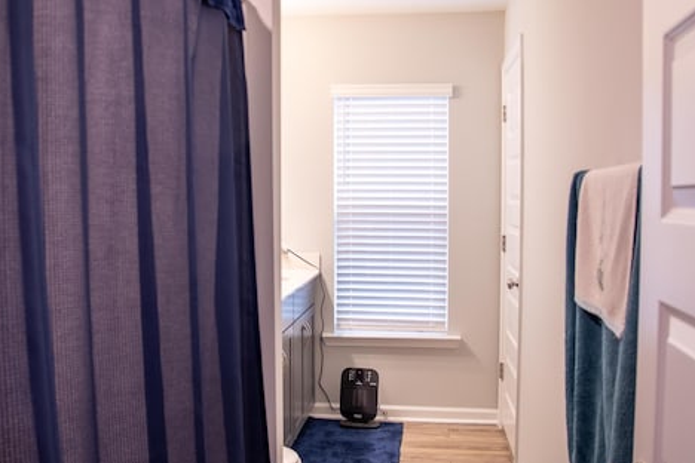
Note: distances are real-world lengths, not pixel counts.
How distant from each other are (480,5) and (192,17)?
2.92 metres

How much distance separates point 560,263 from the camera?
218 cm

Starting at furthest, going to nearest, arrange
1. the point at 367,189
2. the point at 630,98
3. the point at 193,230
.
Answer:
the point at 367,189, the point at 630,98, the point at 193,230

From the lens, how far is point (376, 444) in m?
3.67

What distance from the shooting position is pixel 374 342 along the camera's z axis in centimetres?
408

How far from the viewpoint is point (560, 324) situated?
2182 mm

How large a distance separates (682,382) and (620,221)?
55 centimetres

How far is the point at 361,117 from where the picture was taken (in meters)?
4.04

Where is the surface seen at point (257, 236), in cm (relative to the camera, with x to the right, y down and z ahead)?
(-26, 2, 176)

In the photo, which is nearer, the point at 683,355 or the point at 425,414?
the point at 683,355

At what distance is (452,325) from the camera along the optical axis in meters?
4.08

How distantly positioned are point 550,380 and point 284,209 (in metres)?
2.27

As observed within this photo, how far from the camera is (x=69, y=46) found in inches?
32.4

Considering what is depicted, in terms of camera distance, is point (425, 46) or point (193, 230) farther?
point (425, 46)

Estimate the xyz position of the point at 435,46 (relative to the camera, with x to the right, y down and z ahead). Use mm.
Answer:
(575, -1210, 3959)

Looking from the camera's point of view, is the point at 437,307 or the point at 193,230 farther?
the point at 437,307

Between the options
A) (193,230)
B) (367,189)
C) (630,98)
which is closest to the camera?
(193,230)

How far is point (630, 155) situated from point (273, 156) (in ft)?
3.13

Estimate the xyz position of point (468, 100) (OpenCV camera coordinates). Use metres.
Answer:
(0.79, -0.86, 3.97)

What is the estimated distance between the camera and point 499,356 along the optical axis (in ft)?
13.1

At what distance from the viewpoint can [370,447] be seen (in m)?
3.62

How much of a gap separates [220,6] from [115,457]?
1.01m

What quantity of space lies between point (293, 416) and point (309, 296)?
2.46 ft
